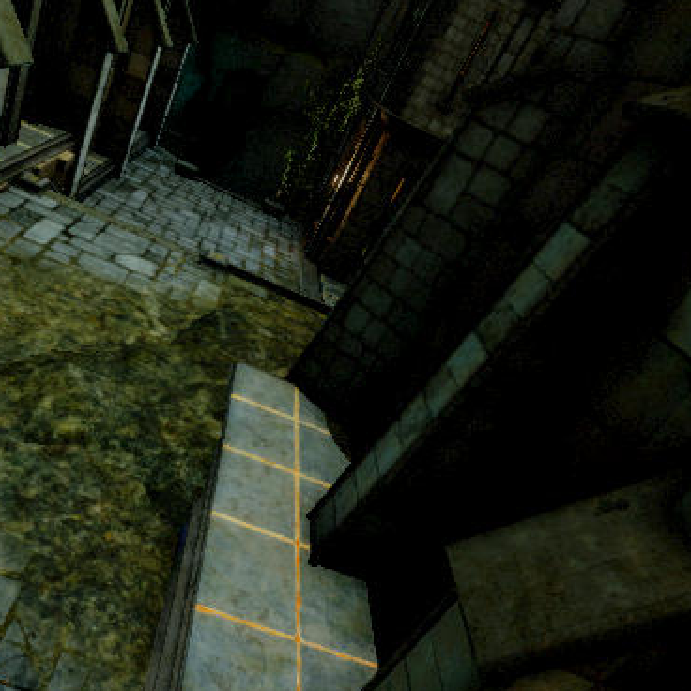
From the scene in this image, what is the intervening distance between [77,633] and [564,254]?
15.4ft

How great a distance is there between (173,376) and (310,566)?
326cm

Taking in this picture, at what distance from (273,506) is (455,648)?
121 inches

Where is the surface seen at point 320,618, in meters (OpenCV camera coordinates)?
(-0.25, 2.47, 5.27)

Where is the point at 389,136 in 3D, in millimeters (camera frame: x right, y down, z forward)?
(1155, -6259, 19205)

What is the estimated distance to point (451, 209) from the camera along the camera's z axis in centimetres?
728

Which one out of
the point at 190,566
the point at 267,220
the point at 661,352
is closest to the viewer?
the point at 661,352

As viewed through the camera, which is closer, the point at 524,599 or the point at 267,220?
the point at 524,599

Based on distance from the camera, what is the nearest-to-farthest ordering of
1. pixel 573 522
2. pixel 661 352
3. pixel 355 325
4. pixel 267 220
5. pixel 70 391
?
pixel 573 522, pixel 661 352, pixel 70 391, pixel 355 325, pixel 267 220

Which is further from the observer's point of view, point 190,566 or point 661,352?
point 190,566

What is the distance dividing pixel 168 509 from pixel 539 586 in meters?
3.85

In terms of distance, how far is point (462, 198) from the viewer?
23.7 feet

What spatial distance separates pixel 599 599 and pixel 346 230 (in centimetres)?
1808

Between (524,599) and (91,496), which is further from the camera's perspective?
(91,496)

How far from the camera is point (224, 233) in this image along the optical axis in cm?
2058

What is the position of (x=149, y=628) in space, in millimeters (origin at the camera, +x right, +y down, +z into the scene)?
(-1620, 2342, 4609)

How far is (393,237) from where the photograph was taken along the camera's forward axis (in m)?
7.72

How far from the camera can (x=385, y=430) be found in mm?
5884

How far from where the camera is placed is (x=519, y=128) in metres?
6.83

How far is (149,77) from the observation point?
18.9 meters

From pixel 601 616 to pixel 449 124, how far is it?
1785cm

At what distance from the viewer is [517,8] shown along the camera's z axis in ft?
58.4

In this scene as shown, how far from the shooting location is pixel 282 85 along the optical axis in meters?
29.2
